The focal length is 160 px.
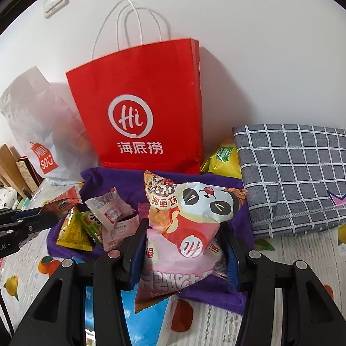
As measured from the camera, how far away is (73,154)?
0.331 m

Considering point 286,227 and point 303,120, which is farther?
point 303,120

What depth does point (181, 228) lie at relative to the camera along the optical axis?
85 mm

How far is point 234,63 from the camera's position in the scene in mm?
258

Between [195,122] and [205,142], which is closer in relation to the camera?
[195,122]

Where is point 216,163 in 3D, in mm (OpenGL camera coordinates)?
(85, 18, -315)

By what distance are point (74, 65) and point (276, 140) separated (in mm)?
510

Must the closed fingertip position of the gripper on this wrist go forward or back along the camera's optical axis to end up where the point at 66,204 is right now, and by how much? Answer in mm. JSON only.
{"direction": "forward", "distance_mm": 31}

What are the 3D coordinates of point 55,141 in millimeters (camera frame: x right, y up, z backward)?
(-257, 72, -286)

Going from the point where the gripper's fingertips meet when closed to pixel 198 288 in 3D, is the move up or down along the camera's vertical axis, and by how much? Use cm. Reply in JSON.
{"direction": "down", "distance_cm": 11.5}

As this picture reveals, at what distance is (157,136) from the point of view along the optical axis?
0.278m

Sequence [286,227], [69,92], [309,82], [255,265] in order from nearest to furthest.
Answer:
[255,265]
[286,227]
[309,82]
[69,92]

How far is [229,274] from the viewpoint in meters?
0.074

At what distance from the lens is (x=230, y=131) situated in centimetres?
36.1

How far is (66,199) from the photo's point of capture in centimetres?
15.7

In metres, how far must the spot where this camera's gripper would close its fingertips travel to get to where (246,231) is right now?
0.135

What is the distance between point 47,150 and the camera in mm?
306

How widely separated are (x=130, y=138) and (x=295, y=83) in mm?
369

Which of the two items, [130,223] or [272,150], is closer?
[130,223]

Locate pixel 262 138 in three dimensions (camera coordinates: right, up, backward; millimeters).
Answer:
(181, 72, -295)

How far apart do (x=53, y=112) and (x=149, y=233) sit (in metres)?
0.352

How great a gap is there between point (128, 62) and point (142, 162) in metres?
0.197

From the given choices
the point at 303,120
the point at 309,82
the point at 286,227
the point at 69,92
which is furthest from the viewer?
the point at 69,92

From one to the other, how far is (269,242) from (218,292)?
126mm

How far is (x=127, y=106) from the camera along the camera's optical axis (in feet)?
0.810

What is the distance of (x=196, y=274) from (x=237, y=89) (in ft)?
1.122

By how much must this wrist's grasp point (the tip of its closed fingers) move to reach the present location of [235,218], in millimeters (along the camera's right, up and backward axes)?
(88, -29, -112)
